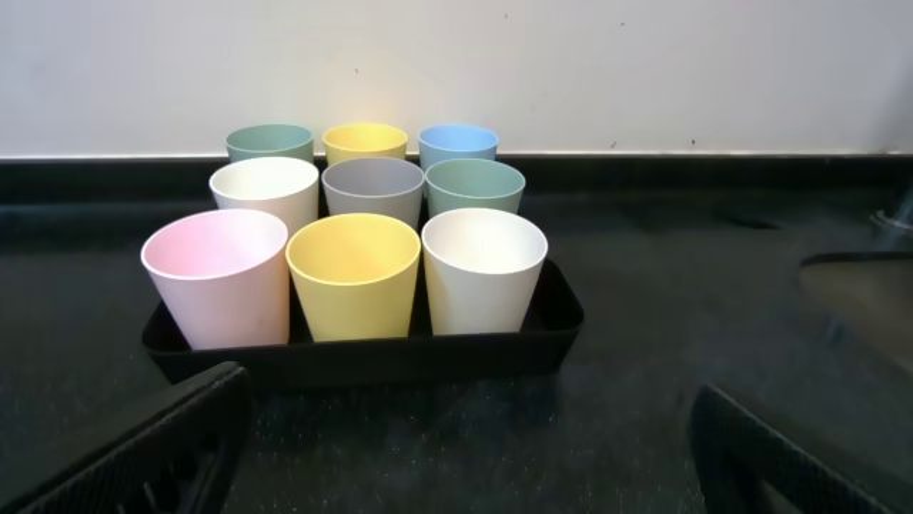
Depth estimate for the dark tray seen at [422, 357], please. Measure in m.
~0.272 m.
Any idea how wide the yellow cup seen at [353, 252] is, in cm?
~6.4 cm.
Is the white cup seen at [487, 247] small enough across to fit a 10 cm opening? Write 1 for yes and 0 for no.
1
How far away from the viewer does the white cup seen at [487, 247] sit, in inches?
~12.2 in.
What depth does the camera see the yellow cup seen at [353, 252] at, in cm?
~29.4 cm.
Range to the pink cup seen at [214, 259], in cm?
~28.0 cm.
